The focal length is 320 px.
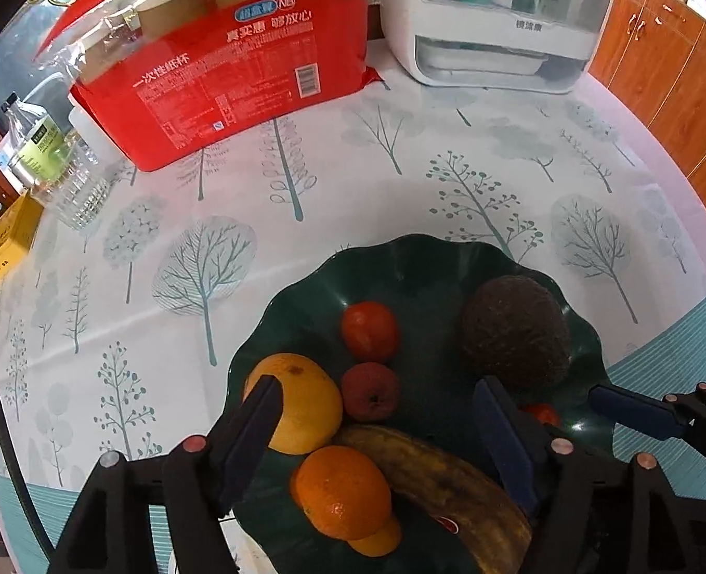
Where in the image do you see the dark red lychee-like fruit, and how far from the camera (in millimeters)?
[370, 392], 157 millimeters

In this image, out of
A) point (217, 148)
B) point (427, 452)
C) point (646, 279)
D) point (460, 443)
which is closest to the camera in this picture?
point (427, 452)

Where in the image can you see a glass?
(73, 196)

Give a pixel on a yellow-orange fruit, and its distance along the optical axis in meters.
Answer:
(301, 404), 0.140 meters

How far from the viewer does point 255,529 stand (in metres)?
0.136

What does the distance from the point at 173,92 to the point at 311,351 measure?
259 mm

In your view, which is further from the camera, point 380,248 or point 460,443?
point 380,248

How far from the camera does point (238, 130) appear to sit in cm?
29.8

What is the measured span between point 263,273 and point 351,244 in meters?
0.068

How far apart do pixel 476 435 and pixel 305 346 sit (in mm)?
116

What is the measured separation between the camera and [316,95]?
29.6cm

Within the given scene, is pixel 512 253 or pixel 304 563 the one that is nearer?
pixel 304 563

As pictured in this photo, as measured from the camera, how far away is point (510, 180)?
246 millimetres

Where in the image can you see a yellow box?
[8, 243]

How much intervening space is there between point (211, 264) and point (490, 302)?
0.203 meters

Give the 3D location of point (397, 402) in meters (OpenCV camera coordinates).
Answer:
(0.023, 0.061, 0.161)

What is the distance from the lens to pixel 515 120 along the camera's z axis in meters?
0.280

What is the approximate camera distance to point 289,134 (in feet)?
0.954

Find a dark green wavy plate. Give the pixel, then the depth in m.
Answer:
(429, 269), 0.197 m

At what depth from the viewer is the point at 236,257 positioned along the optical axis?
236 mm

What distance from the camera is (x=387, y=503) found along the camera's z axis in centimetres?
11.5

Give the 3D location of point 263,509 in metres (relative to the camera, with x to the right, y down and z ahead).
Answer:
(-0.053, 0.126, 0.145)

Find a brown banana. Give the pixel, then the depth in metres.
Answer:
[455,482], 0.126 metres
